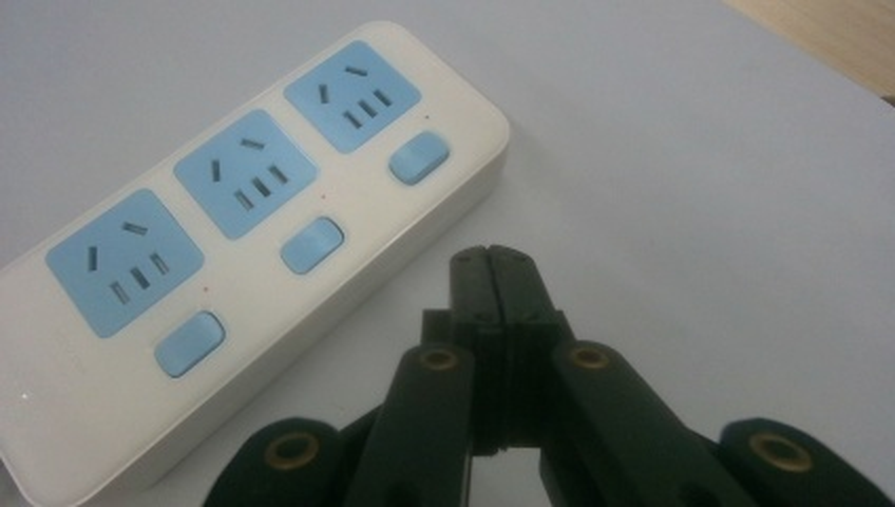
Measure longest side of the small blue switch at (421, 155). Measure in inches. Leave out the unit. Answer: 0.7
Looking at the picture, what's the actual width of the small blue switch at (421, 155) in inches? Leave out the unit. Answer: 0.5
